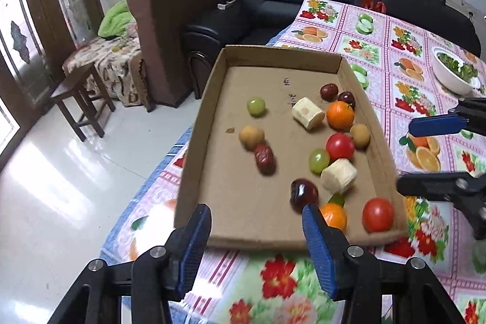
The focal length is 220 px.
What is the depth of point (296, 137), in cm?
26.3
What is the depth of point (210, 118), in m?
0.273
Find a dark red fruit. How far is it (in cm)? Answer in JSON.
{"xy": [303, 190], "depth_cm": 19.6}
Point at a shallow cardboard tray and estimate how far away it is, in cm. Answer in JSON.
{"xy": [252, 213], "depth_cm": 20.5}
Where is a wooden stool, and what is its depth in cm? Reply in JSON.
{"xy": [74, 83], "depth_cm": 108.1}
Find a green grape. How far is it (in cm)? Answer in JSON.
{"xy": [320, 159], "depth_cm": 22.0}
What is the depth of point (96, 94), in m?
1.533
